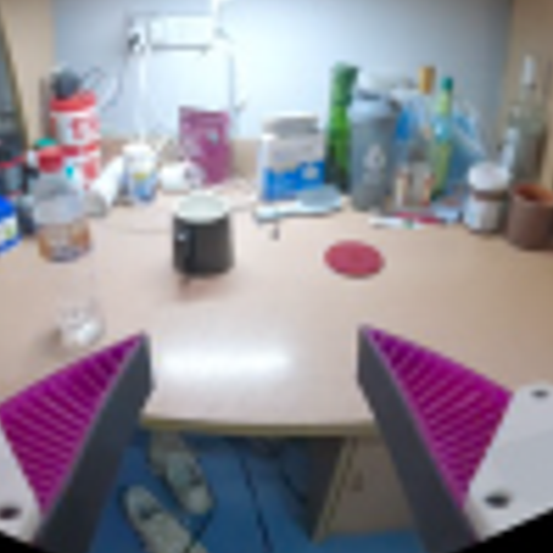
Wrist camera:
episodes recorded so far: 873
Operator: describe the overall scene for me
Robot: A gripper with two magenta-lined fingers is open in front of a light wooden desk. Bottles, jars and other clutter line the back of the desk, with a few items standing nearer the front. Below it there's a blue floor with a pair of light-coloured shoes.
Operator: camera to the dark cup @ <203, 242> distance pls
I need it in mm. A rough figure will do.
Robot: Around 710 mm.
Operator: For this image, is the point at <410, 170> less than 700 mm away from the camera?
Robot: No.
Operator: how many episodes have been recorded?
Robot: 873 episodes
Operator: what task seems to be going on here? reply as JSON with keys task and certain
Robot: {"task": "probably moving the dark mug onto the red disc", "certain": false}
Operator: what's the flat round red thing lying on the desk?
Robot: looks like a coaster
